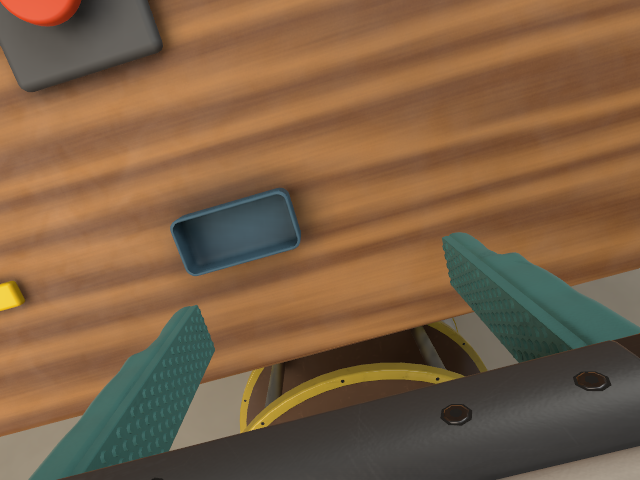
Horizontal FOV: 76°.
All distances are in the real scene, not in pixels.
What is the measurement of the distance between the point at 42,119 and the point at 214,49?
18.3 centimetres

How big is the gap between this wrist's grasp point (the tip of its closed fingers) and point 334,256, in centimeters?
25.9

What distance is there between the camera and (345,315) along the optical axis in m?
0.46

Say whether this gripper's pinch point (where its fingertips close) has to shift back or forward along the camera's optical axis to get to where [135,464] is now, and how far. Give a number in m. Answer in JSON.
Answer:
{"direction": "back", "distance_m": 0.111}

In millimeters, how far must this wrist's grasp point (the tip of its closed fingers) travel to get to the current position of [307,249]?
257

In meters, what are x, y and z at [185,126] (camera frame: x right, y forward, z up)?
(-0.132, 0.405, 0.112)

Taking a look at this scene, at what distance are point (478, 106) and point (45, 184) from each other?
17.35 inches

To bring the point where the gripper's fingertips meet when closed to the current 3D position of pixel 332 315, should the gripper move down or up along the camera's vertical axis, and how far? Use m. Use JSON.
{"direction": "down", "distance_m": 0.060}

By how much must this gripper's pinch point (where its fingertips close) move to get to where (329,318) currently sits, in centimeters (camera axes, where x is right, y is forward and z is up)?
(0.9, 27.7, -6.3)

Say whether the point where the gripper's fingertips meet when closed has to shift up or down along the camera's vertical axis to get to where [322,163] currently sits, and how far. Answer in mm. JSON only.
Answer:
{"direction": "up", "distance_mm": 102}

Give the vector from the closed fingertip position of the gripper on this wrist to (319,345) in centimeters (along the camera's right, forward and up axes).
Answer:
(-0.3, 28.6, -9.6)

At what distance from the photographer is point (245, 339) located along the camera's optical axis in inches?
18.38

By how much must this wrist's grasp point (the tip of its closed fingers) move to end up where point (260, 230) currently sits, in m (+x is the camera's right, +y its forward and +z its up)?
(-0.064, 0.246, 0.035)

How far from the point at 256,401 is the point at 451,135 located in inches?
28.56

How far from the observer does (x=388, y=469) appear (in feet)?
0.19

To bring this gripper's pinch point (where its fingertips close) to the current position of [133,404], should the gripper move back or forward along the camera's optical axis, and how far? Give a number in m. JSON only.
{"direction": "back", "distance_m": 0.065}

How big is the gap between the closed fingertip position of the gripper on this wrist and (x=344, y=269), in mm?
264

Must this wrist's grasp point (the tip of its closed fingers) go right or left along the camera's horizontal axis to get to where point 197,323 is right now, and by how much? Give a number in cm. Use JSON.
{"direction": "left", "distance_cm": 5.5}

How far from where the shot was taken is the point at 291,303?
456mm

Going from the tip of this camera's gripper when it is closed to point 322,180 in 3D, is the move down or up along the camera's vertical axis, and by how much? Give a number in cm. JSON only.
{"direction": "up", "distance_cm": 8.6}
